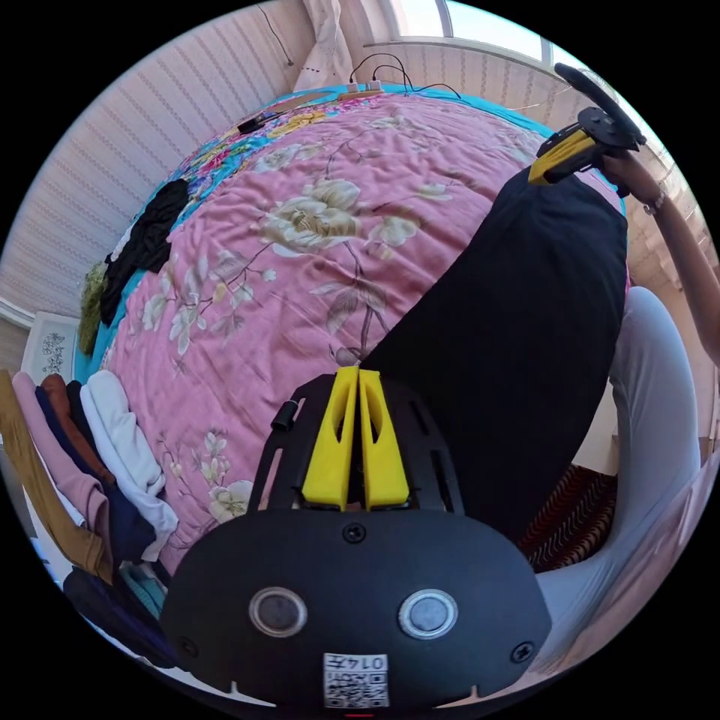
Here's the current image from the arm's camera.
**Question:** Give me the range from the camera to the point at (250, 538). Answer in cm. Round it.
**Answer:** It's about 4 cm away.

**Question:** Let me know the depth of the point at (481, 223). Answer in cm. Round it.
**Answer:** Roughly 20 cm.

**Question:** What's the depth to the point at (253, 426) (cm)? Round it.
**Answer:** The camera is 21 cm from the point at (253, 426).

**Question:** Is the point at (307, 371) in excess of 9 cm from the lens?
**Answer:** Yes

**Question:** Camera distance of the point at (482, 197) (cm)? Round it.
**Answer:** 21 cm or so.

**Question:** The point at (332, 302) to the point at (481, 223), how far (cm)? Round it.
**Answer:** Estimated: 21 cm.

